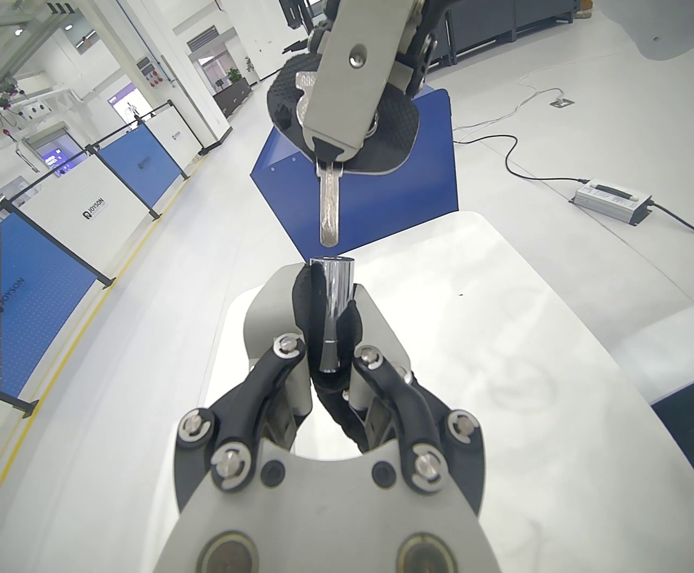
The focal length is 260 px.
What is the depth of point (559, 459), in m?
0.244
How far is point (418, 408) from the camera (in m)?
0.074
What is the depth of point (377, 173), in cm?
10.3
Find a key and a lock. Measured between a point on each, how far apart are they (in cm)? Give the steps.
Key: pixel (328, 212), depth ≈ 10.7 cm
Lock: pixel (328, 339), depth ≈ 10.8 cm
Difference in the image plane ≈ 5.3 cm
Depth difference = 10.8 - 10.7 = 0.1 cm
Straight-line distance = √(difference in the image plane² + depth difference²) = √(5.3² + 0.1²) = 5.3 cm
